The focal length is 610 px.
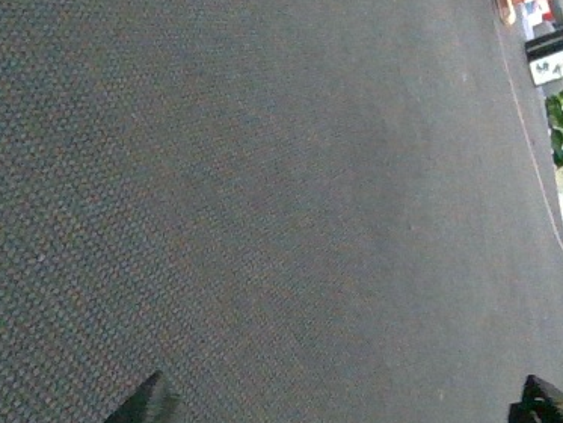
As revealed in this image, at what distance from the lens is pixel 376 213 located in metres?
0.29

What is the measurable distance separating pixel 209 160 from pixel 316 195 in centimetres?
6.8

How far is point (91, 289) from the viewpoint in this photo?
0.422ft

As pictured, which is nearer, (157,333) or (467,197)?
(157,333)

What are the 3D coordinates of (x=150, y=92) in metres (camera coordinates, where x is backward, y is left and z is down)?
(-0.161, 0.034, -0.031)

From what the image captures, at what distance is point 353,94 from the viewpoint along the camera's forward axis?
309 millimetres

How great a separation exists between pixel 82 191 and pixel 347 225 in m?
0.14

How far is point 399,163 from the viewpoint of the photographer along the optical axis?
346 millimetres

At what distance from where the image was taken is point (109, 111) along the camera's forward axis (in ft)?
0.48

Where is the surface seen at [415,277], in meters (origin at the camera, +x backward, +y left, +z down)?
(-0.323, -0.072, 0.036)

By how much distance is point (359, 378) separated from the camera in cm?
23.0

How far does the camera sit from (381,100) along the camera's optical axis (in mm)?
347

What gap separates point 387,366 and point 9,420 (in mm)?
179

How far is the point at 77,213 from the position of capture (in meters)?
0.13

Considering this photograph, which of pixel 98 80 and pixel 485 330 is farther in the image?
pixel 485 330

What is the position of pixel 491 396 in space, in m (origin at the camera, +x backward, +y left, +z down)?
(-0.407, -0.144, 0.128)

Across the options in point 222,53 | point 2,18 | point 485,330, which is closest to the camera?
point 2,18

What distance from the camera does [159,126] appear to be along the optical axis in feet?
0.53

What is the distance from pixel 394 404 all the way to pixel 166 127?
15.9 centimetres

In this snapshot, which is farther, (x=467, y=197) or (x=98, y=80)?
(x=467, y=197)

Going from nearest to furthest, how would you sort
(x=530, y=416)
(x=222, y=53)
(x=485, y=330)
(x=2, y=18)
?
(x=530, y=416)
(x=2, y=18)
(x=222, y=53)
(x=485, y=330)

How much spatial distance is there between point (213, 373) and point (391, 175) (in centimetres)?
19.8

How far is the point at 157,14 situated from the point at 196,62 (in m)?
0.02
